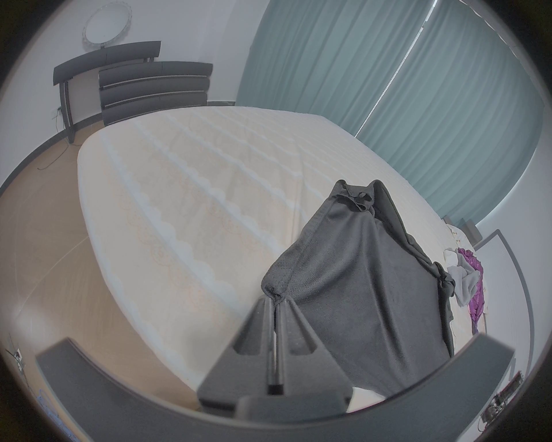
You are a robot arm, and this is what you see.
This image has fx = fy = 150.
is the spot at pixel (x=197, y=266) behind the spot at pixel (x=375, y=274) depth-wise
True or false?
false
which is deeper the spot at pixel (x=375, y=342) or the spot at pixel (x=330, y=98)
the spot at pixel (x=330, y=98)
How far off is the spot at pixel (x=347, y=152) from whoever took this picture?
around 56.2 cm
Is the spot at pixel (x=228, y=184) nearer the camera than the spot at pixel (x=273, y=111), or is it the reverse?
the spot at pixel (x=228, y=184)
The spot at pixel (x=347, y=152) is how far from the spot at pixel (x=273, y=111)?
around 37.4 cm
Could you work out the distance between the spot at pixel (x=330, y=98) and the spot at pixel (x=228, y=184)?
around 165.4 cm
